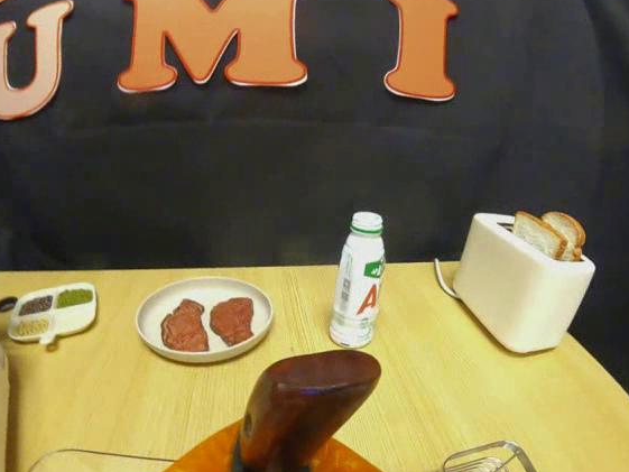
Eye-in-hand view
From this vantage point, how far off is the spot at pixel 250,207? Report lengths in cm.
70.7 centimetres.
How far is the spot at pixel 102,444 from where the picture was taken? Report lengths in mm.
264 millimetres.
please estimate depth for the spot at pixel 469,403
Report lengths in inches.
14.2 inches.
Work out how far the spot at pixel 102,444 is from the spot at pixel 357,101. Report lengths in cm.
72.6 centimetres.
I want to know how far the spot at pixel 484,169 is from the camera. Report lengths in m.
0.738 metres.
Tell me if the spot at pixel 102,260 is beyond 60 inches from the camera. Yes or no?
No.
